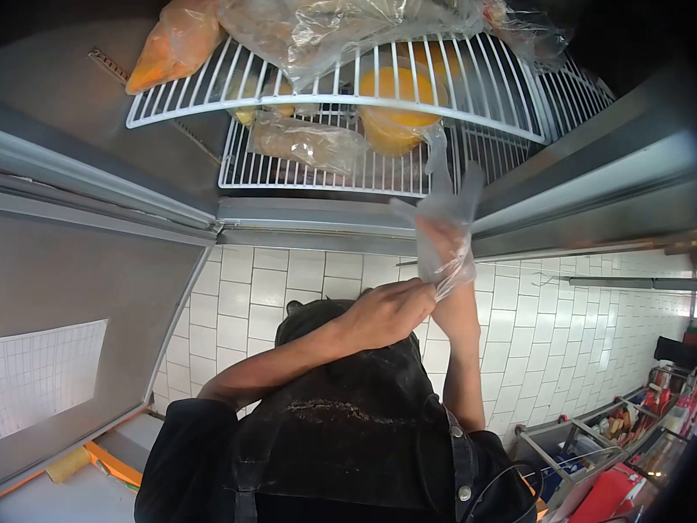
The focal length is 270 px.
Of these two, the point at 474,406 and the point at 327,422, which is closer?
the point at 327,422

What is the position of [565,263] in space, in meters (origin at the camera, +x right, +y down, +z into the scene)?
(1.427, -0.001, 1.325)

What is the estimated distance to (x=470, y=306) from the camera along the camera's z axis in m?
0.310

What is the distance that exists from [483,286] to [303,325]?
1.221 metres

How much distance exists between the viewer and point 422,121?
1.217ft

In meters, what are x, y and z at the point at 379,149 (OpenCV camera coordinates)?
(0.067, -0.225, 0.506)

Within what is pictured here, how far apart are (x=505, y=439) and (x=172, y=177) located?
2.149 metres

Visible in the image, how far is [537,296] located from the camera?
1.354 m

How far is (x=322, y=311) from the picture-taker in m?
0.519

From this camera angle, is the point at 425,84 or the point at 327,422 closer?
the point at 327,422

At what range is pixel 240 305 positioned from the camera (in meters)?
1.358

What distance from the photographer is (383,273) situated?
138.7 centimetres

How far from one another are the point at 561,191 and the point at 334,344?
1.099 feet

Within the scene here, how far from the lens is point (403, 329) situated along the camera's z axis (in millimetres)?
284

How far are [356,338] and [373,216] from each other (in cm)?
33.6

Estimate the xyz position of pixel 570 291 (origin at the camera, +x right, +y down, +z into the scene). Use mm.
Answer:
(1511, 183, 1340)

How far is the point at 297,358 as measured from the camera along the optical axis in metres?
0.342

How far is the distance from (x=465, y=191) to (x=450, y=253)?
79mm

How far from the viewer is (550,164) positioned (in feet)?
0.705

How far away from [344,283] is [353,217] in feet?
2.656
